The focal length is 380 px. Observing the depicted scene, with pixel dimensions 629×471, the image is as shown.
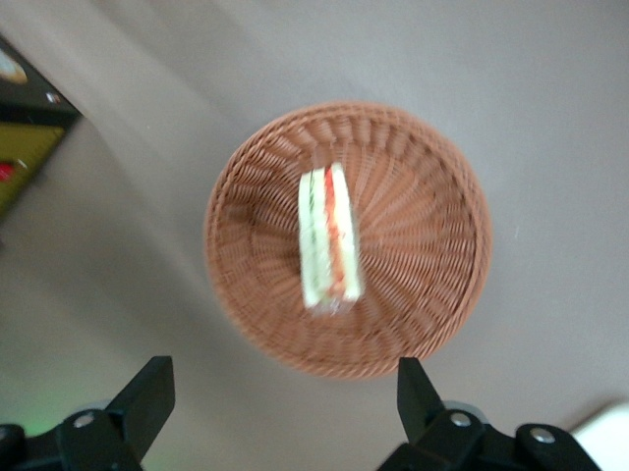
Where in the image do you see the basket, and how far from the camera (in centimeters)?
[428, 226], 41.6 centimeters

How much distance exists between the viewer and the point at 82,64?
42.3cm

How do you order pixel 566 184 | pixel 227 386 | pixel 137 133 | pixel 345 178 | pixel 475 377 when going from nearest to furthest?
pixel 345 178, pixel 566 184, pixel 137 133, pixel 475 377, pixel 227 386

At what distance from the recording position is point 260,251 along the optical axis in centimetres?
44.1

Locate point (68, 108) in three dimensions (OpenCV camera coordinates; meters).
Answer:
(-0.273, -0.145, 0.415)

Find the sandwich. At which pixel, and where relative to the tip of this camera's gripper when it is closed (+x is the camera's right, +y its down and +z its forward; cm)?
(328, 240), offset (2.3, -5.2, 18.3)

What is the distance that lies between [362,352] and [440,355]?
10.7 cm

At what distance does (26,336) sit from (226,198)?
1.183ft

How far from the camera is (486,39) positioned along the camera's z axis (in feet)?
1.26

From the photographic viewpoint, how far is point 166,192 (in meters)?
0.45

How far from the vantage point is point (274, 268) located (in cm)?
44.3

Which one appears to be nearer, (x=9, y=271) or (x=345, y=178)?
(x=345, y=178)

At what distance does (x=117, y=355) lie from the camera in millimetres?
502

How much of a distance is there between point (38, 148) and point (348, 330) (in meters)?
0.40

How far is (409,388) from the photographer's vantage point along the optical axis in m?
0.13

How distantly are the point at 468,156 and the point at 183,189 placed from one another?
0.32 meters

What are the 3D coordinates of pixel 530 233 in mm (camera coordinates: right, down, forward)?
(238, -8, 423)

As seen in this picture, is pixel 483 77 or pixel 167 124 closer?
pixel 483 77

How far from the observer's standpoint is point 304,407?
496mm
